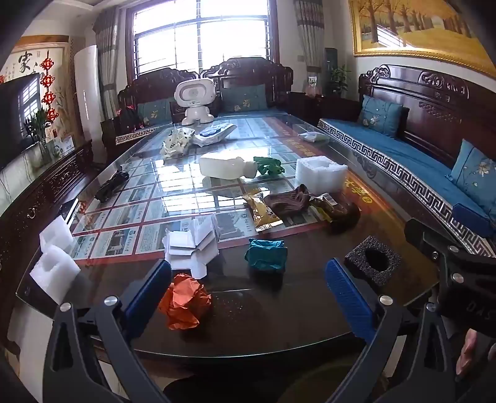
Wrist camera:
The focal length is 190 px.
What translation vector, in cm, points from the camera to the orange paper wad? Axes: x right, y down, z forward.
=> (-6.1, 9.1, 16.0)
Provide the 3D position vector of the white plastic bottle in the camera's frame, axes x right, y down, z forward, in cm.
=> (-5.8, -9.2, 41.7)
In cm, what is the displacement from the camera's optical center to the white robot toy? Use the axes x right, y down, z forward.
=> (-33.4, -68.2, 97.5)
